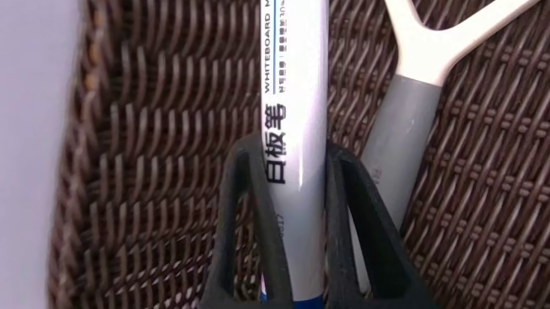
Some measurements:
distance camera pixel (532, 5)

0.162 m

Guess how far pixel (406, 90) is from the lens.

0.174 m

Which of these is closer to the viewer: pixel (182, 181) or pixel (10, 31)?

pixel (10, 31)

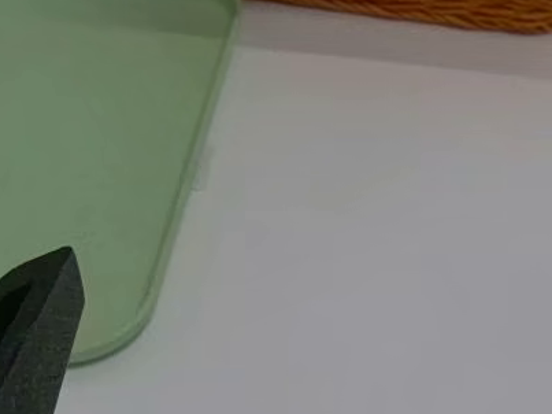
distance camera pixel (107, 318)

0.352 m

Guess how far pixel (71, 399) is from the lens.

0.326 m

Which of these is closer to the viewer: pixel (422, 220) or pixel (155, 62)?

pixel (422, 220)

